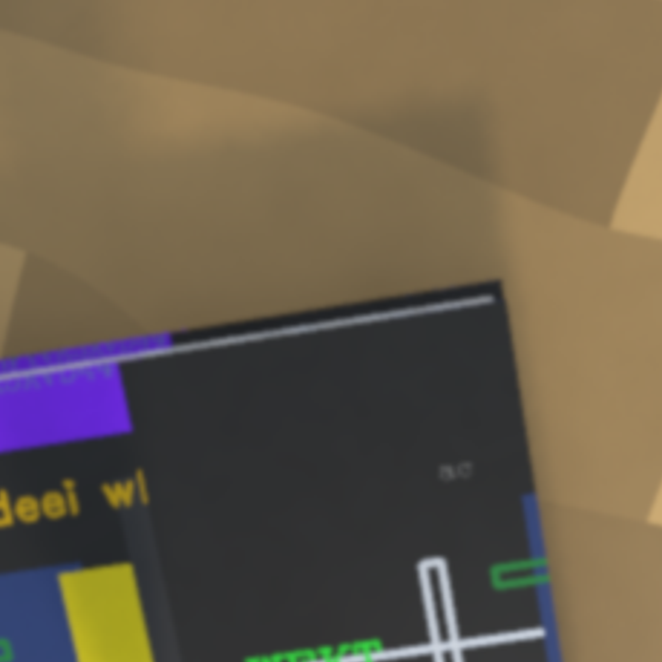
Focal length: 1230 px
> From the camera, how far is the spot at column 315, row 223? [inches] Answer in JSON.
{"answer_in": 6.4}
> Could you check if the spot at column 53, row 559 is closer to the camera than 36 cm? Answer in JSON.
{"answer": true}
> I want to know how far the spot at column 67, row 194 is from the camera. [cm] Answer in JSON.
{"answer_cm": 16.6}
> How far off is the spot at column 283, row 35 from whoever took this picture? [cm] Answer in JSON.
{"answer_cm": 16.0}
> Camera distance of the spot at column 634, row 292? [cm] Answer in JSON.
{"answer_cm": 15.9}
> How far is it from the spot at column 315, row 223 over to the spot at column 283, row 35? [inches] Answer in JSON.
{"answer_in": 0.9}
